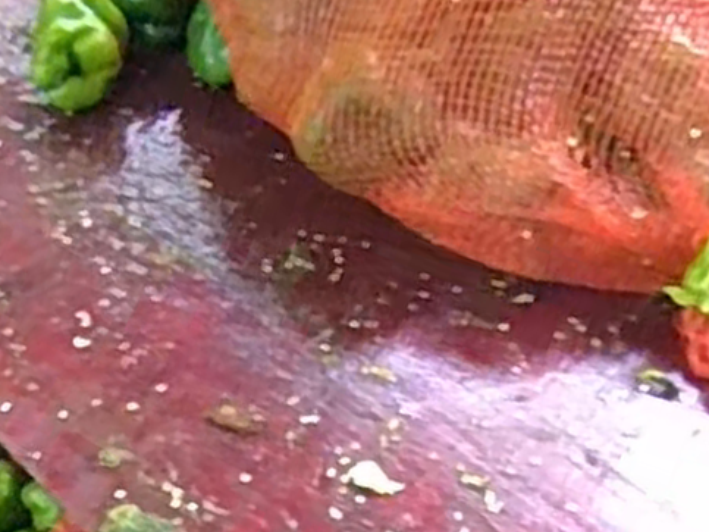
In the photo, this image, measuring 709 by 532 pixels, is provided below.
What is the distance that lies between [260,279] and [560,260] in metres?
0.173

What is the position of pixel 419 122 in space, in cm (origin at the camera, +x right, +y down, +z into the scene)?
(3.2, -7.8, 62.6)

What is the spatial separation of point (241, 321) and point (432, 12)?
20.4 cm

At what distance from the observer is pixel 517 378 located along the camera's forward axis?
62.4 centimetres

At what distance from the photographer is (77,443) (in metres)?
0.570

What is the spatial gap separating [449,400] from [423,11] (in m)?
0.217

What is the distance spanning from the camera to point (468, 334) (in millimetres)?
647

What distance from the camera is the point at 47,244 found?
66.6 cm

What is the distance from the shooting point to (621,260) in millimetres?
633

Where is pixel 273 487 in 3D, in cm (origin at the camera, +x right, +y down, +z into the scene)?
(-4.4, 11.6, 56.0)

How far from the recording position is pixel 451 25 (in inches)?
24.84

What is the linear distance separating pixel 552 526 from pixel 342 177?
0.734 ft

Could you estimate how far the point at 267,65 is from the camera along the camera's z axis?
26.36 inches

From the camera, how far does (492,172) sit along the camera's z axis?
626mm

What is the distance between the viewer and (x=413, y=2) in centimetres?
63.2

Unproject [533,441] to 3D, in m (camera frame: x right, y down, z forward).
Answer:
(0.092, 0.095, 0.594)
